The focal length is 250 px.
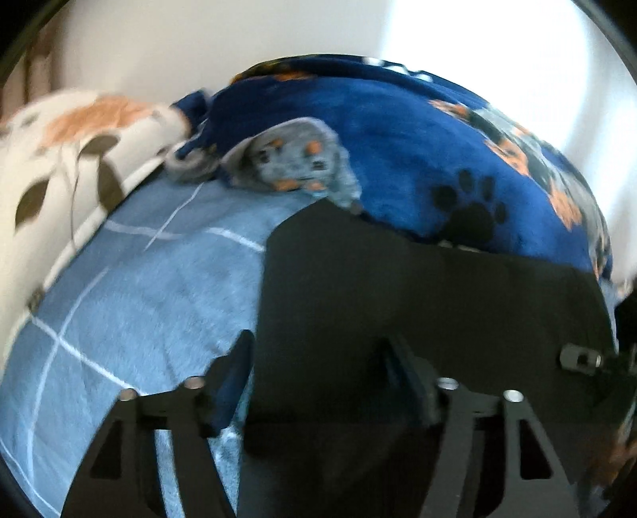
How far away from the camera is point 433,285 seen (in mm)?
140

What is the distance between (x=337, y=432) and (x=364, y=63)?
32.9 cm

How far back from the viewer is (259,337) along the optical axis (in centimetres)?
12.0

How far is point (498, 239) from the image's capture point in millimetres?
176

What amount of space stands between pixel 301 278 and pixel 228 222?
0.091 metres

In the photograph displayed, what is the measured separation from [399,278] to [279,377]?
3.41 inches

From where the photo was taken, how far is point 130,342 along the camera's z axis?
0.348 ft

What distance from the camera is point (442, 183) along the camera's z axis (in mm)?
168

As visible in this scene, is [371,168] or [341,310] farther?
[371,168]

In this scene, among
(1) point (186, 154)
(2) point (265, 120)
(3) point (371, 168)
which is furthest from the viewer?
(1) point (186, 154)

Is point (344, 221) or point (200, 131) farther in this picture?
point (200, 131)

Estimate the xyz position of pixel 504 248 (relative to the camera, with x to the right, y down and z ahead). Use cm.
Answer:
(17.2, -2.0, 18.0)

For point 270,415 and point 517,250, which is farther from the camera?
point 517,250

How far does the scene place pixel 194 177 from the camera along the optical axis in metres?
0.220

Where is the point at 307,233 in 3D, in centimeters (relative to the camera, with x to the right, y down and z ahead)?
(-0.8, -2.4, 15.7)

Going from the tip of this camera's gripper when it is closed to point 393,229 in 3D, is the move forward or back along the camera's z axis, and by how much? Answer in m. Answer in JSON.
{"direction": "forward", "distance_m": 0.068}

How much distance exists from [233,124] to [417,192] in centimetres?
19.6

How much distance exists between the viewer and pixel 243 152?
200 mm

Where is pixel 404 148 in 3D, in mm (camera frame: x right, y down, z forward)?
(65, -94, 165)

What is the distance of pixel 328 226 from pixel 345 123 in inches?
3.44

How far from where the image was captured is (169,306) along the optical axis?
0.128 m

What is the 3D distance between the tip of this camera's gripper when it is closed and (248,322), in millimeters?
42

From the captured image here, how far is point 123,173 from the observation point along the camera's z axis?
0.180m

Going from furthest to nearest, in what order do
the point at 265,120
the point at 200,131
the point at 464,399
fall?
the point at 200,131 > the point at 265,120 > the point at 464,399

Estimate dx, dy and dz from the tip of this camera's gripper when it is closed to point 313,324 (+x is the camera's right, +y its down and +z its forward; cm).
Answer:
(-0.3, -0.7, -1.0)

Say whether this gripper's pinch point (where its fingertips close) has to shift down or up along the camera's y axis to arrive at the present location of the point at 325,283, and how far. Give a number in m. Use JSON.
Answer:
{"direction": "up", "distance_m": 0.028}

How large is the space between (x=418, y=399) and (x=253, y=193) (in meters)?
0.217
